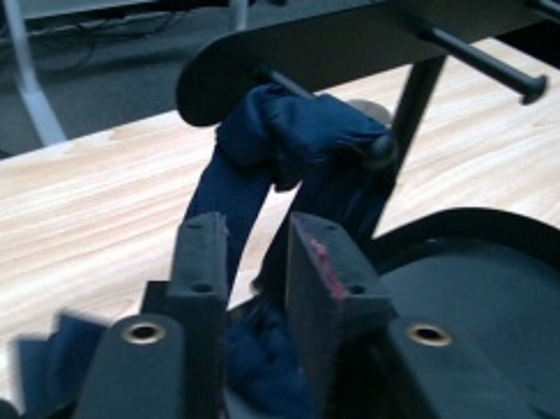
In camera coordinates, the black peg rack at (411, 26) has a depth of 16.3 cm.
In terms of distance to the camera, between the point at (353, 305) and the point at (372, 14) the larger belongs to the point at (372, 14).
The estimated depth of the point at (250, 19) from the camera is 217.1 cm.
